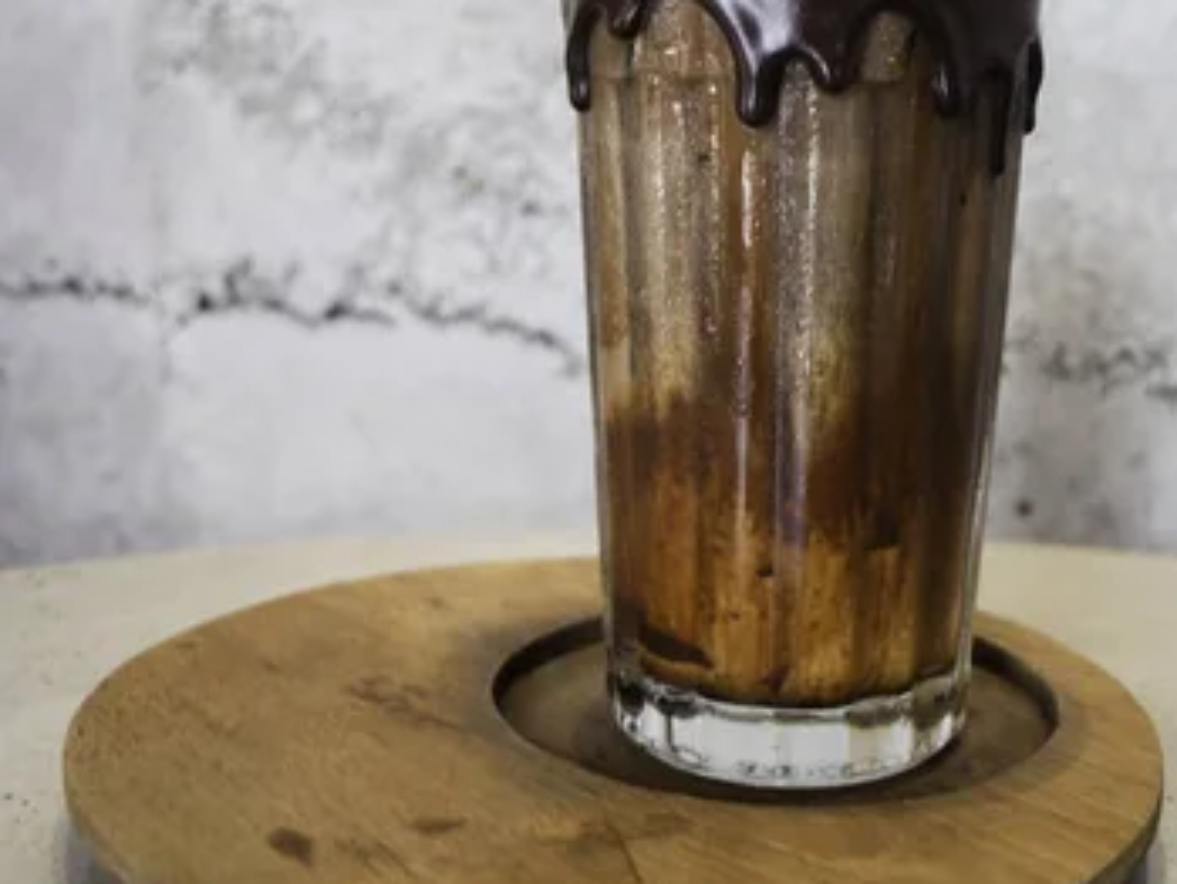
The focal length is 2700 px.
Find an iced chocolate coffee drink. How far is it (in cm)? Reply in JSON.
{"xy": [797, 291], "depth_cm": 44.6}
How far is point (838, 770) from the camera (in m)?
0.45
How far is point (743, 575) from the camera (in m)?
0.45
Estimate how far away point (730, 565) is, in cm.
45.5
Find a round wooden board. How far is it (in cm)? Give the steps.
Location: (561, 835)
Edges: (65, 774), (1128, 865)
Span in the image = √((1128 - 65)² + (865 - 774)²) = 1067 px
Physical span ≈ 16.2 cm
Distance from the camera = focal length · physical span / span in the image = 2700 · 16.2 / 1067 = 41.0 cm
